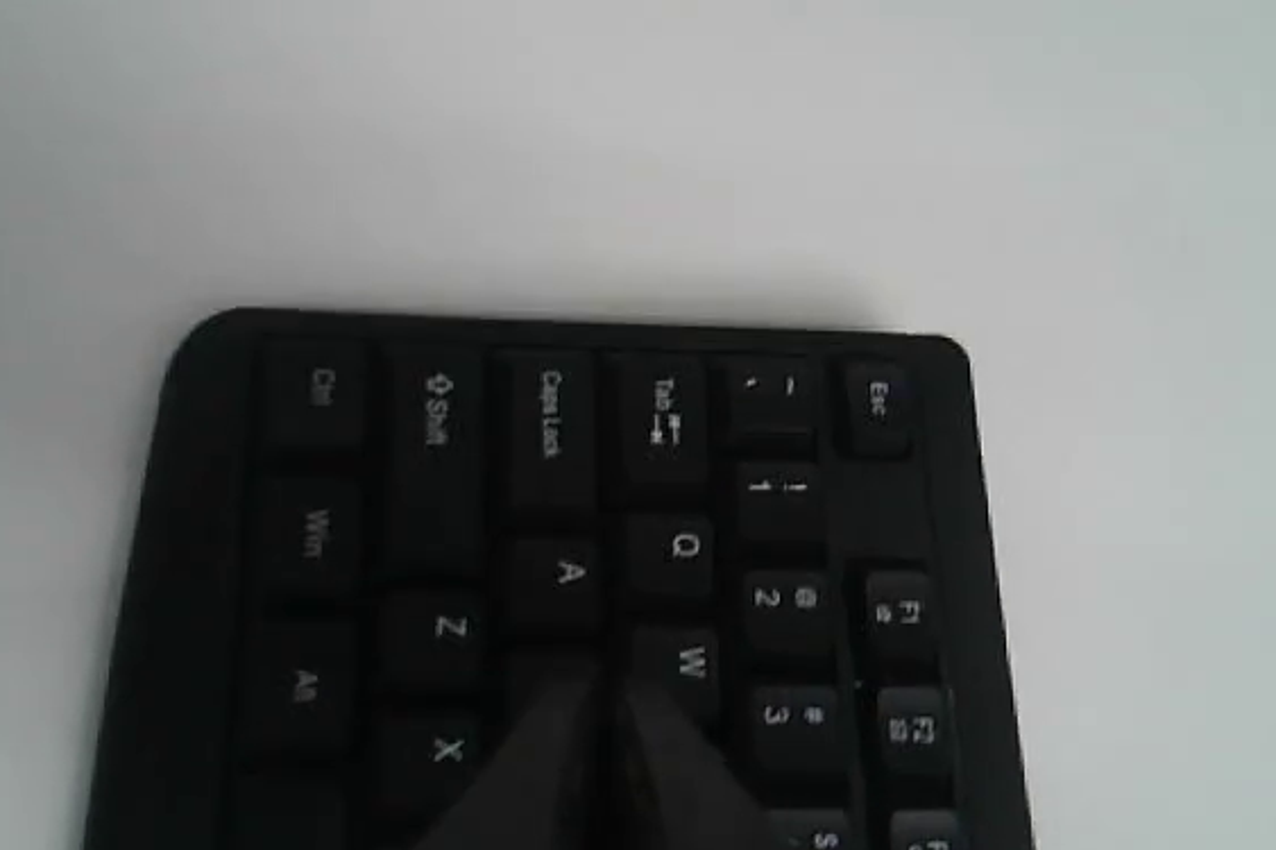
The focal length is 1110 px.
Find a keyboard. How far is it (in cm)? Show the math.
Location: (404, 515)
Edge pixels: (108, 704), (999, 614)
Span in the image = √((999 − 108)² + (704 − 614)²) = 896 px
True span ≈ 14.2 cm
Distance from the camera = focal length × true span ÷ span in the image = 1110 × 14.2 ÷ 896 = 17.6 cm
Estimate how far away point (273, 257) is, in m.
0.206
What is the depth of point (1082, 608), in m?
0.211
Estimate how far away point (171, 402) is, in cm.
18.4
